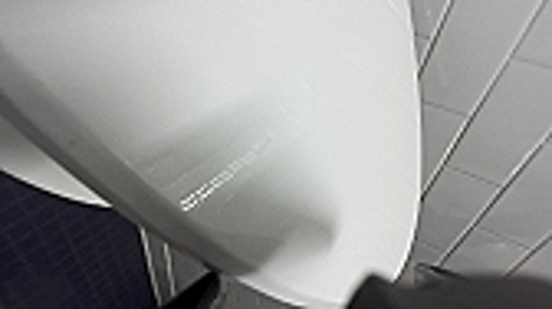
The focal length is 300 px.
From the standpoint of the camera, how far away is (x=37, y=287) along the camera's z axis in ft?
2.469

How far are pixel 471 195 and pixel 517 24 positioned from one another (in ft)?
0.733

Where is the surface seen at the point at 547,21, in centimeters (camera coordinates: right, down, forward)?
(28.4, -14.6, 29.9)

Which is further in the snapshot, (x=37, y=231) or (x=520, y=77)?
(x=37, y=231)

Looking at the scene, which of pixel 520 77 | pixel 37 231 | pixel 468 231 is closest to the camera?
pixel 520 77

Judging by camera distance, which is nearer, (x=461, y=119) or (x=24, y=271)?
(x=461, y=119)

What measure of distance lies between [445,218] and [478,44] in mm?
255

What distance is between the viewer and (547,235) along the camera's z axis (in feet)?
1.279

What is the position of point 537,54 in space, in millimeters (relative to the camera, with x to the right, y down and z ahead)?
(288, -118, 315)

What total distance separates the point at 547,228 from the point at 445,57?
0.267m

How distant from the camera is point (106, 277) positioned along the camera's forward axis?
964 millimetres

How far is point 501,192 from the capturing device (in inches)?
15.56

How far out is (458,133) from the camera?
0.389 metres

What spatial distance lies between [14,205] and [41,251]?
16.2 centimetres

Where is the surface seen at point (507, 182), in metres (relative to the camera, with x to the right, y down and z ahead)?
(0.313, 0.026, 0.386)

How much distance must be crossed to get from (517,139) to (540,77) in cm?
7.6

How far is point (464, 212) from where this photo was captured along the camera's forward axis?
433 mm

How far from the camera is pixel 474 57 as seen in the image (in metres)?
0.342

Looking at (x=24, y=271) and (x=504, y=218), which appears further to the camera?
(x=24, y=271)

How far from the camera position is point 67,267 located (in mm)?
811

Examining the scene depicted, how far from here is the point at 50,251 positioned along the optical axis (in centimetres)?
74.6

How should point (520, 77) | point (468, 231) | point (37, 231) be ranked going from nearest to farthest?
point (520, 77), point (468, 231), point (37, 231)

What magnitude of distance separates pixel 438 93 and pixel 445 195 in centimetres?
15.6
